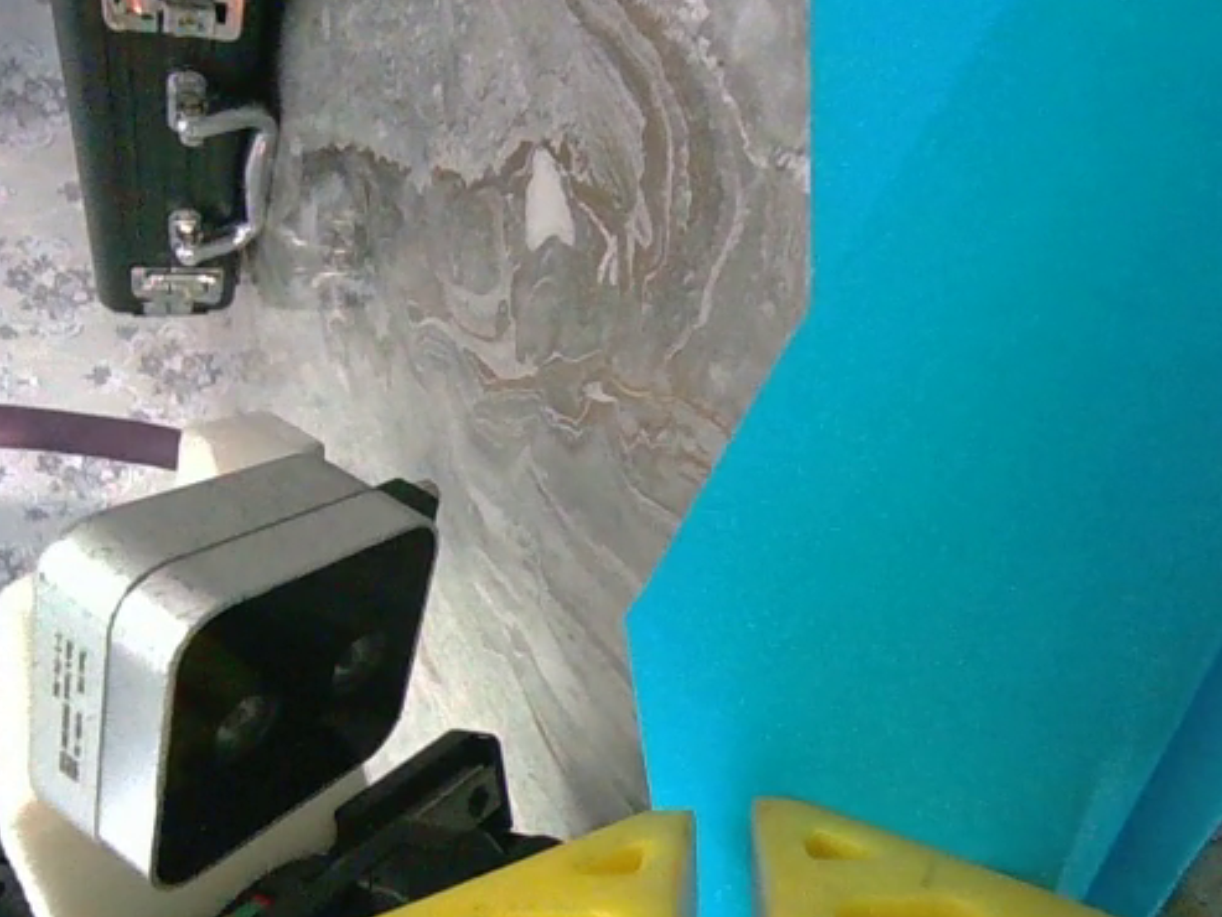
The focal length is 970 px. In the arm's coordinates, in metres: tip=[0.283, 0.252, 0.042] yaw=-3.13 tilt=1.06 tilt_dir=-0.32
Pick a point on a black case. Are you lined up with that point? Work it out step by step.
Black case: at (142, 174)
Going straight down, the gripper lands at: (899, 793)
Error right in the picture ≈ -0.398 m
Error up in the picture ≈ 0.122 m
Picture right, in the arm's axes = (cos(yaw), sin(yaw)) = (cos(-3.13), sin(-3.13)) = (-1.000, -0.012)
Picture up, in the arm's axes = (-sin(yaw), cos(yaw)) = (0.012, -1.000)
Move = error right * picture right + error up * picture up = -0.398 * (-1.000, -0.012) + 0.122 * (0.012, -1.000) = (0.399, -0.117) m
Target = tip + move = (0.283, 0.252) + (0.399, -0.117) = (0.682, 0.135) m
Distance to move = sqrt(0.399^2 + (-0.117)^2) = 0.416 m
Lined up (within 0.02 m)? 0.416 >= 0.02, so no
